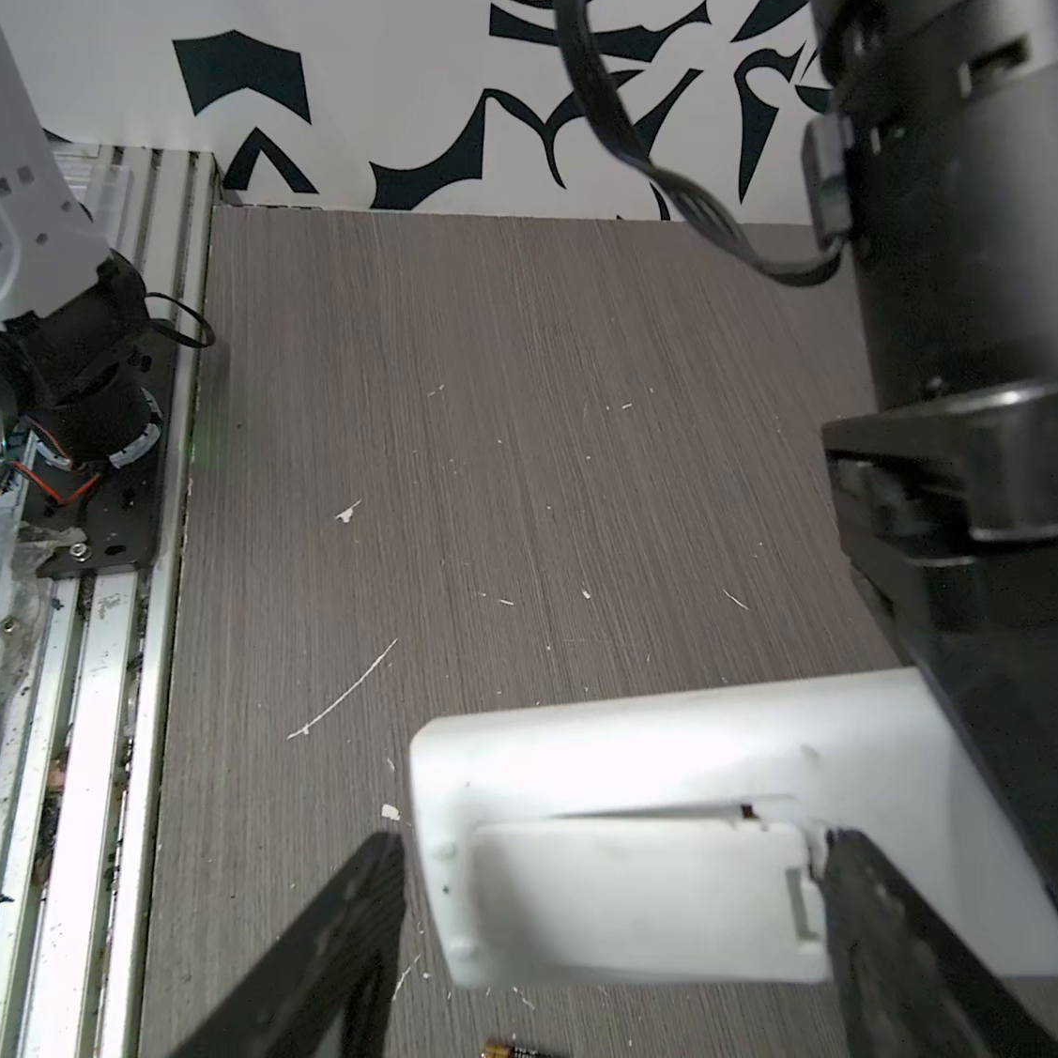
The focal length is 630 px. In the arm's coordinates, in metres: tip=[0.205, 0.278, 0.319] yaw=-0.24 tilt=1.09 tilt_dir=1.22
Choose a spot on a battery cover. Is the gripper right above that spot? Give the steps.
Battery cover: at (636, 897)
Spot straight below the gripper: (592, 876)
Error right in the picture ≈ 0.008 m
Error up in the picture ≈ -0.002 m
Picture right, in the arm's axes = (cos(yaw), sin(yaw)) = (cos(-0.24), sin(-0.24)) = (0.971, -0.238)
Picture up, in the arm's axes = (-sin(yaw), cos(yaw)) = (0.238, 0.971)
Move = error right × picture right + error up × picture up = 0.008 × (0.971, -0.238) + (-0.002) × (0.238, 0.971) = (0.007, -0.004) m
Goal = tip + move = (0.205, 0.278) + (0.007, -0.004) = (0.212, 0.274) m
Distance to move = √(0.007² + (-0.004)²) = 0.008 m
Lined up (within 0.02 m)? 0.008 < 0.02, so yes
